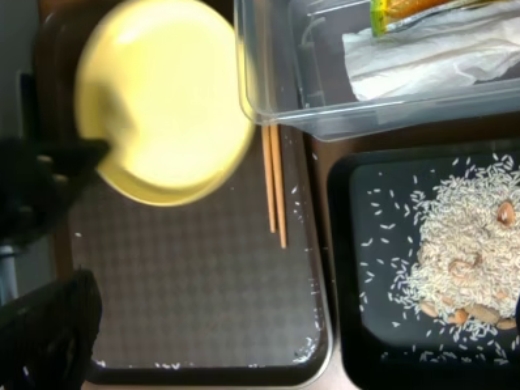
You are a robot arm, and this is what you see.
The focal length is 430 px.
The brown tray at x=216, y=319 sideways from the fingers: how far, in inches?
left: 3.3
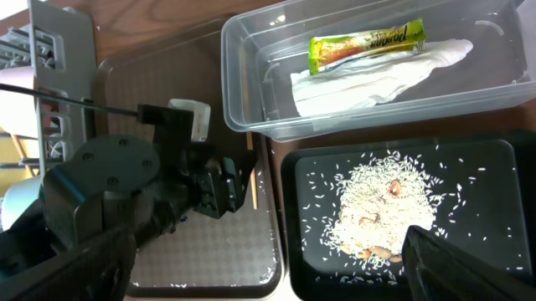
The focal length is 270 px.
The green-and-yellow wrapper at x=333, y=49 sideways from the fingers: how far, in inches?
right: 3.2
